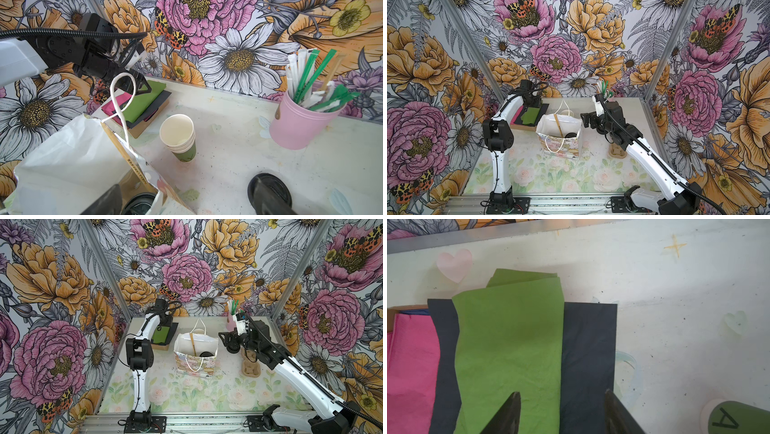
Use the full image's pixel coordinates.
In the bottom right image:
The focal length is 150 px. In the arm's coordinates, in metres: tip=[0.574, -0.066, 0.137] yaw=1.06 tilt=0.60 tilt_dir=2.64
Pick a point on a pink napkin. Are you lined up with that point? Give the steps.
Pink napkin: pixel (410, 372)
Going straight down, the gripper lands at: (562, 377)
Offset right in the picture ~ -0.170 m
Offset up in the picture ~ 0.002 m
Picture right, in the arm's axes = (cos(yaw), sin(yaw)) = (cos(1.06), sin(1.06)) = (0.489, 0.872)
Picture up, in the arm's axes = (-sin(yaw), cos(yaw)) = (-0.872, 0.489)
Move = offset right * picture right + offset up * picture up = -0.170 * (0.489, 0.872) + 0.002 * (-0.872, 0.489) = (-0.085, -0.147) m
Goal = tip + move = (0.574, -0.066) + (-0.085, -0.147) = (0.489, -0.213) m
Length of the move = sqrt((-0.085)**2 + (-0.147)**2) = 0.170 m
Lined up (within 0.02 m)? 0.170 >= 0.02, so no
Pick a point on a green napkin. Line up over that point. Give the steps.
Green napkin: pixel (511, 337)
Going straight down, the gripper lands at: (562, 377)
Offset right in the picture ~ -0.052 m
Offset up in the picture ~ 0.038 m
Picture right, in the arm's axes = (cos(yaw), sin(yaw)) = (cos(1.06), sin(1.06)) = (0.489, 0.872)
Picture up, in the arm's axes = (-sin(yaw), cos(yaw)) = (-0.872, 0.489)
Move = offset right * picture right + offset up * picture up = -0.052 * (0.489, 0.872) + 0.038 * (-0.872, 0.489) = (-0.059, -0.027) m
Goal = tip + move = (0.574, -0.066) + (-0.059, -0.027) = (0.515, -0.093) m
Length of the move = sqrt((-0.059)**2 + (-0.027)**2) = 0.065 m
Lined up before the move (within 0.02 m)? 0.065 >= 0.02, so no
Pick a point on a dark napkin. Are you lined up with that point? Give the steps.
Dark napkin: pixel (588, 348)
Going straight down, the gripper lands at: (562, 377)
Offset right in the picture ~ 0.026 m
Offset up in the picture ~ 0.027 m
Picture right, in the arm's axes = (cos(yaw), sin(yaw)) = (cos(1.06), sin(1.06)) = (0.489, 0.872)
Picture up, in the arm's axes = (-sin(yaw), cos(yaw)) = (-0.872, 0.489)
Move = offset right * picture right + offset up * picture up = 0.026 * (0.489, 0.872) + 0.027 * (-0.872, 0.489) = (-0.011, 0.036) m
Goal = tip + move = (0.574, -0.066) + (-0.011, 0.036) = (0.563, -0.030) m
Length of the move = sqrt((-0.011)**2 + 0.036**2) = 0.038 m
Lined up (within 0.02 m)? 0.038 >= 0.02, so no
